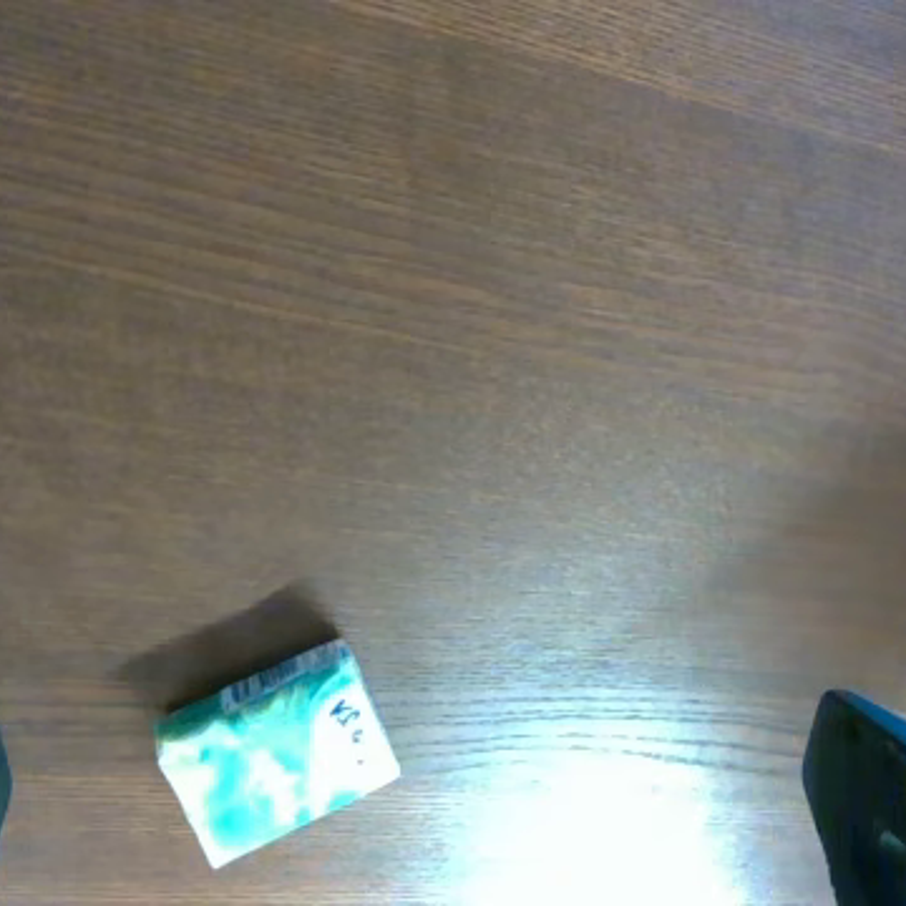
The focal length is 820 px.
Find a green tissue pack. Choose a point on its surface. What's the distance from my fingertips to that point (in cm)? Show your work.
Where the fingertips would meet: at (403, 743), depth ≈ 9.5 cm
Green tissue pack: at (273, 746), depth ≈ 28.2 cm
Forward = object depth - fingertip depth = 28.2 - 9.5 = 18.7 cm
Right of the fingertips ≈ -4.7 cm
Down from the fingertips ≈ 6.7 cm
Distance = √(forward² + right² + down²) = √(18.7² + (-4.7)² + 6.7²) = 20.4 cm
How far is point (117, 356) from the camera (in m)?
0.274
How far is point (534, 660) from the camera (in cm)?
33.1
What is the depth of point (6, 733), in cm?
29.0
